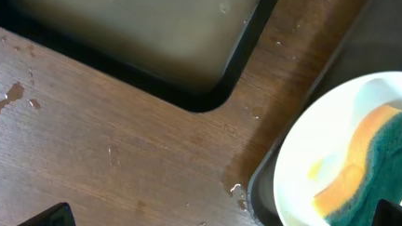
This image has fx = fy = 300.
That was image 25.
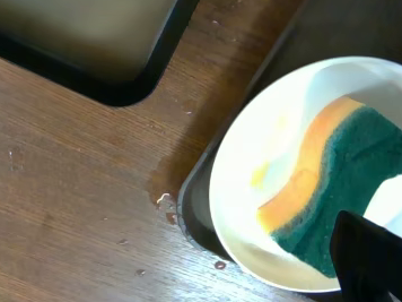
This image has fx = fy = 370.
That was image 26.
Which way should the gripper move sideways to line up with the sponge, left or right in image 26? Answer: right
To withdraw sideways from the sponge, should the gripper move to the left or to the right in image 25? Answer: left
